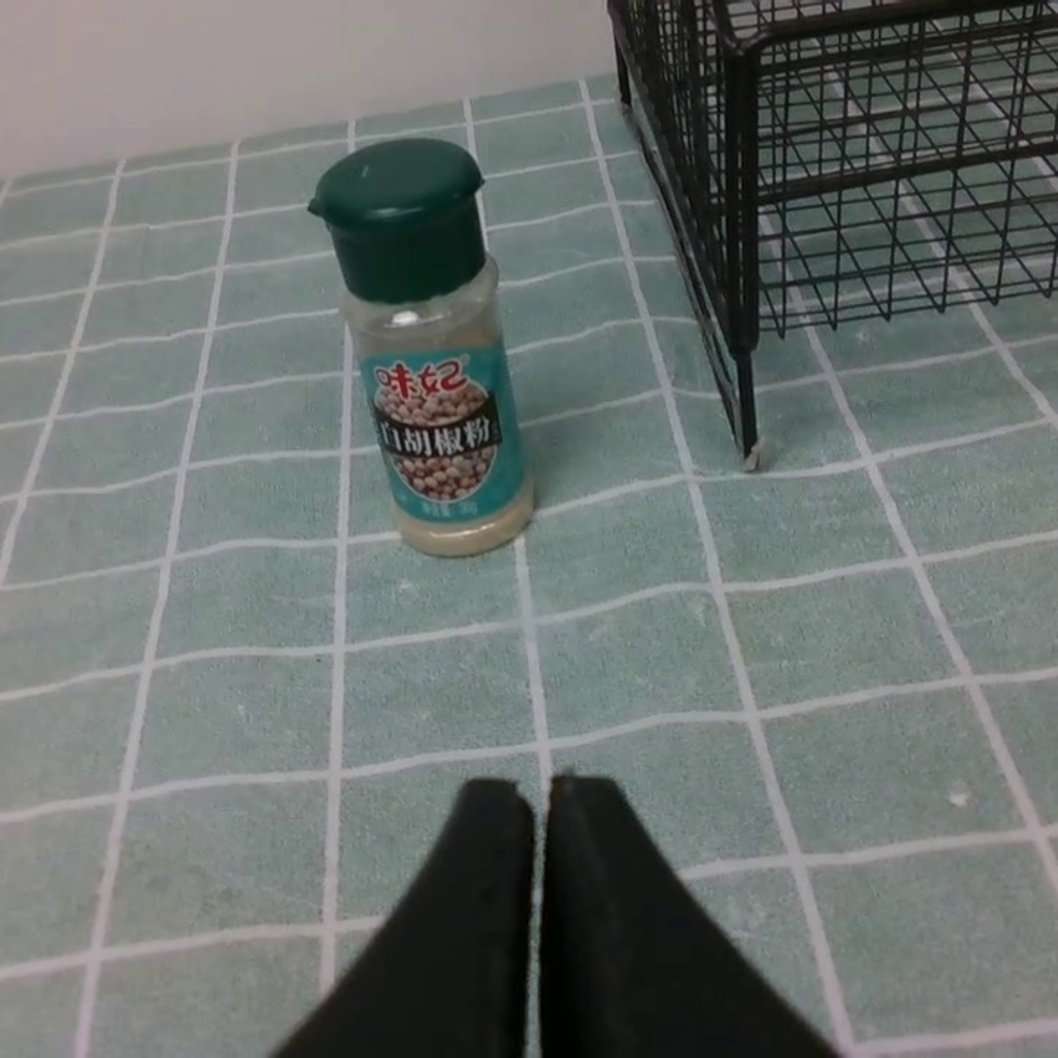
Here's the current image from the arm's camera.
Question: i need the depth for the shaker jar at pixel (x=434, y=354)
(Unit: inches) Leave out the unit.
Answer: 12

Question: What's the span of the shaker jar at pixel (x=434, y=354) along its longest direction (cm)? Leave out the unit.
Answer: 11

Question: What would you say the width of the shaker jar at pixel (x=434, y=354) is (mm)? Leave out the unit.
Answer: 34

